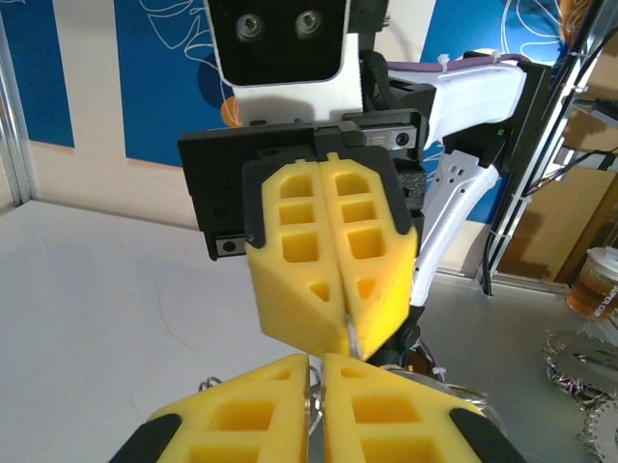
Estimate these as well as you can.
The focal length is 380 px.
Along the camera's viewing axis, the spot at x=519, y=106 is 39.6 cm out.
From the viewpoint of this photo, the spot at x=317, y=272 is 10.3 cm away.
Weighing the spot at x=597, y=68 against the spot at x=272, y=95 for camera distance, the nearer is the spot at x=272, y=95.
The direct distance between the spot at x=574, y=168 and the spot at x=573, y=366 works out to 52.2 cm.
Relative to the camera, the spot at x=574, y=168 is deeper than the spot at x=573, y=366 by 30.6 cm.
The distance between the lens and the spot at x=263, y=211 is 11.6 cm.
